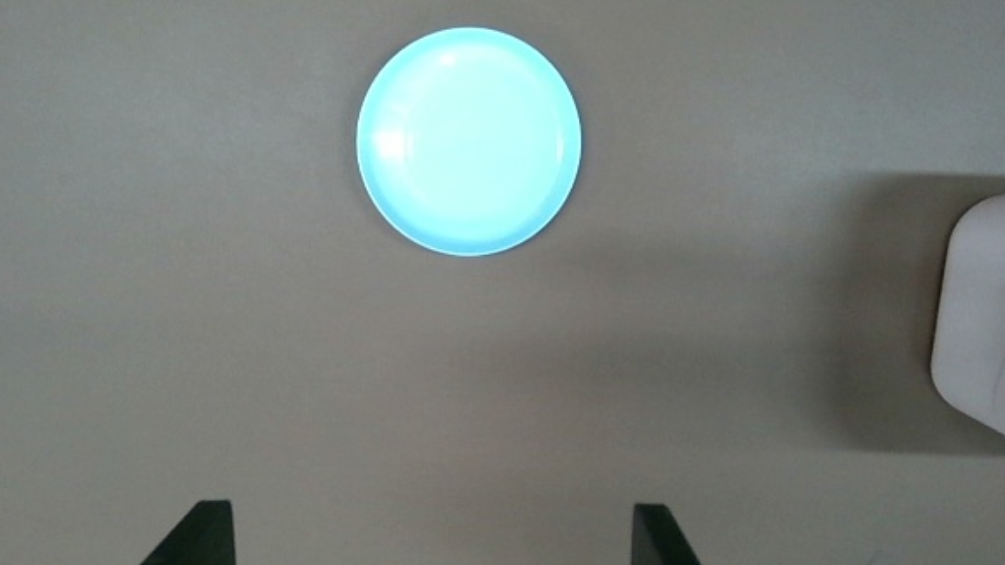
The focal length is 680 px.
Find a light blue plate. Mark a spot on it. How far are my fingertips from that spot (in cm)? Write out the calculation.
Where the fingertips would meet: at (432, 542), depth ~ 16.4 cm
Light blue plate: at (466, 126), depth ~ 56.8 cm
Forward = object depth - fingertip depth = 56.8 - 16.4 = 40.4 cm
Right of the fingertips ~ 0.3 cm
Down from the fingertips ~ -19.7 cm
Total distance = sqrt(forward**2 + right**2 + down**2) = sqrt(40.4**2 + 0.3**2 + (-19.7)**2) = 44.9 cm
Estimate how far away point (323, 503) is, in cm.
62.1
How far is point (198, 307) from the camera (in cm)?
59.1
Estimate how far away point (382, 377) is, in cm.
60.4
